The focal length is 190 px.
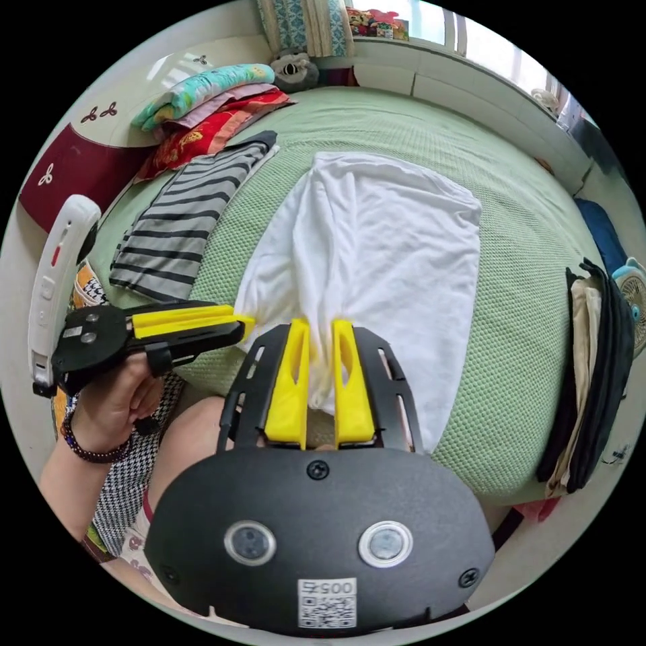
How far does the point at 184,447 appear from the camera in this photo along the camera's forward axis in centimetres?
12.7

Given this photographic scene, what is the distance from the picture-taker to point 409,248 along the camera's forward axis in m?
0.19

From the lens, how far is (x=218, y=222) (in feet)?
0.77

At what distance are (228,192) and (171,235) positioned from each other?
0.369 ft

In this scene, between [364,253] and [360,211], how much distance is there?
0.212 ft

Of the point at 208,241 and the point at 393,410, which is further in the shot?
the point at 208,241

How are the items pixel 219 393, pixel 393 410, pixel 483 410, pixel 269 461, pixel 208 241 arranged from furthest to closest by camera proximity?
pixel 208 241 → pixel 219 393 → pixel 483 410 → pixel 393 410 → pixel 269 461

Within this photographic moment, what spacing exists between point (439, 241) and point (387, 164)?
0.15 meters

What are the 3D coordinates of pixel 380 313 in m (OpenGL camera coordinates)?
(0.053, 0.011, -0.176)

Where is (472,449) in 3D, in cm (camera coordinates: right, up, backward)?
(15.9, -13.4, -13.6)

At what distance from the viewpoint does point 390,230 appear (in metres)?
0.20

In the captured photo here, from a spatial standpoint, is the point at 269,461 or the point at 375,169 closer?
the point at 269,461

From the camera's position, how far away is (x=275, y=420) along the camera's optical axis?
6.3cm

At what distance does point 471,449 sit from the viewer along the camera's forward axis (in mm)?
136

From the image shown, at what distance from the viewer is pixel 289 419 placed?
0.209 feet

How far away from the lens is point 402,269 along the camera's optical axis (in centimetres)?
18.7

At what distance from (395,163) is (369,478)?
1.189ft

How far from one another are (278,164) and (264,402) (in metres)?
0.37

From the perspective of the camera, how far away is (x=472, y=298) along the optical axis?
0.18 m

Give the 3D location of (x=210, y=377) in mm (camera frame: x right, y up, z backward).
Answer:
(-139, -63, -199)

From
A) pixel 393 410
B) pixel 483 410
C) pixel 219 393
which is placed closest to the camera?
pixel 393 410

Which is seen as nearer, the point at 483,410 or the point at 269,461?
the point at 269,461

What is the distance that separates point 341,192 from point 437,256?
0.14m
